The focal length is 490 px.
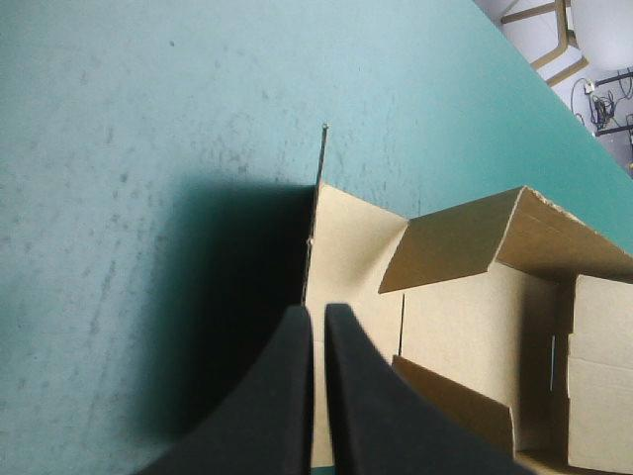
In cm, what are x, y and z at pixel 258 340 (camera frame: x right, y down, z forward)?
(-3.2, 7.7, 29.4)

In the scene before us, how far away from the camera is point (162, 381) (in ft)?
0.822

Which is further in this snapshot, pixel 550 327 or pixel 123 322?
pixel 550 327

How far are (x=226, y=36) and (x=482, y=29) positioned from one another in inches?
14.09

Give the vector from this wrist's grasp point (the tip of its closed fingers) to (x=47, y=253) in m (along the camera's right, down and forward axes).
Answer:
(-0.120, -0.013, 0.101)

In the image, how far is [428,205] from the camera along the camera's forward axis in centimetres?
43.6

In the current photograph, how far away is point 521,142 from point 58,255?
0.521 meters

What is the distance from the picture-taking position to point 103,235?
239 mm

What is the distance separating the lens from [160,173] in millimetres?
264

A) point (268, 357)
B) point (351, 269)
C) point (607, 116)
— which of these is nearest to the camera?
point (268, 357)

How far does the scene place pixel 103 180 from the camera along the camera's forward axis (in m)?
0.242

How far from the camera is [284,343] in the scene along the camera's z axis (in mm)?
96

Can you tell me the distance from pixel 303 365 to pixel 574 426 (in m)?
0.407

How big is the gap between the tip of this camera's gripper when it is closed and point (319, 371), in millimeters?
179

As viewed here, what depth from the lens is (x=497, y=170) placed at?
0.535 metres

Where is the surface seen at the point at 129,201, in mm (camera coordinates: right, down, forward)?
(-93, -6, 250)

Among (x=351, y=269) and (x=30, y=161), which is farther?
(x=351, y=269)

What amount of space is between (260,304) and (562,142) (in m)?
0.548

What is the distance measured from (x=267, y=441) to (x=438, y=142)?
42.5cm

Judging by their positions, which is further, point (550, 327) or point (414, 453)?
point (550, 327)

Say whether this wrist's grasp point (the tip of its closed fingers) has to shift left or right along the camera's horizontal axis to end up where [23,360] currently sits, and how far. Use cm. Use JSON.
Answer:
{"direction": "left", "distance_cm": 12.4}

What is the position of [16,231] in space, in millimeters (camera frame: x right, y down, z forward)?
(-128, 8, 214)

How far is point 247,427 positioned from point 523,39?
96.61 inches

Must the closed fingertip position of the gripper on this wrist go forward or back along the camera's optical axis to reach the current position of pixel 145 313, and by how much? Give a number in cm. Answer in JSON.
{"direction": "forward", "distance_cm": 12.9}

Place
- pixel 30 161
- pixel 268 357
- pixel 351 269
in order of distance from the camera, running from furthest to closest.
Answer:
pixel 351 269, pixel 30 161, pixel 268 357

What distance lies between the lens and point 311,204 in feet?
1.108

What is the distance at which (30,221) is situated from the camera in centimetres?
21.8
